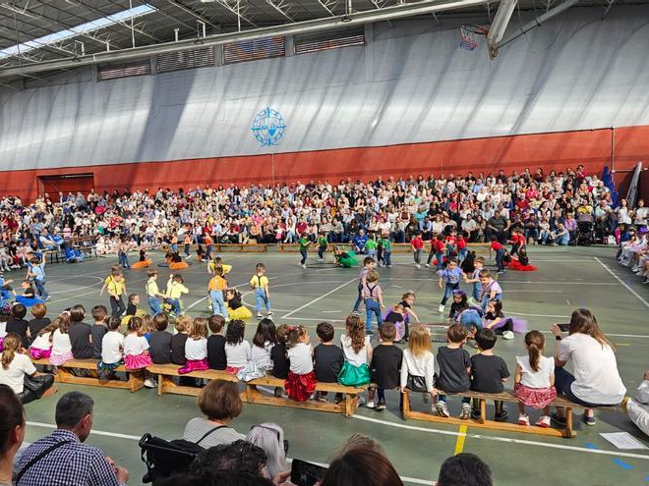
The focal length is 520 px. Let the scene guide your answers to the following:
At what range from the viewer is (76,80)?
3757cm

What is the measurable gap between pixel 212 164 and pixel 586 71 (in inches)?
892

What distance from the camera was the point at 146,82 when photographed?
36.0m

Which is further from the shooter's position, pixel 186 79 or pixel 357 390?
pixel 186 79

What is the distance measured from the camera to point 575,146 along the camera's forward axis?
28.6 meters

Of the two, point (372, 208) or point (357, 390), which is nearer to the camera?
point (357, 390)

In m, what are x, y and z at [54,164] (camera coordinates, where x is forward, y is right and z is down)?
(38.60, -20.91, -6.10)

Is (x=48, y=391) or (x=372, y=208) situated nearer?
(x=48, y=391)

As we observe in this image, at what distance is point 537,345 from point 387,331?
1.89 meters

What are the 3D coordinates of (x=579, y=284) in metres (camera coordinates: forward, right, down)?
(16.01, 7.57, 1.23)

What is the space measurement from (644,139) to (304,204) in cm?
1788

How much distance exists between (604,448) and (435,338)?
4.75m

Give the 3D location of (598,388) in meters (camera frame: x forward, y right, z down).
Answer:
(6.58, 3.33, 1.78)

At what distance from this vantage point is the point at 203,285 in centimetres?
1775

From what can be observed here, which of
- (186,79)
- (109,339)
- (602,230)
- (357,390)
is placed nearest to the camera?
(357,390)

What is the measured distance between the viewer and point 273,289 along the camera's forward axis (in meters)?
16.9

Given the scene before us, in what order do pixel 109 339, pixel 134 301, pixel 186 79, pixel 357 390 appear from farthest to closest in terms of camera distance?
pixel 186 79 > pixel 134 301 > pixel 109 339 > pixel 357 390

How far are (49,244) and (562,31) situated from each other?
2970 cm

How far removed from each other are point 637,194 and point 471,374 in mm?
25477

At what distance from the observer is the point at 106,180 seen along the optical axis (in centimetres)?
3756

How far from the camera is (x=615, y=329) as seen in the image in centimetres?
1131

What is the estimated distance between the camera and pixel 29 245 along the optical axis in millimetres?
25280

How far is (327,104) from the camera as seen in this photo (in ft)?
106
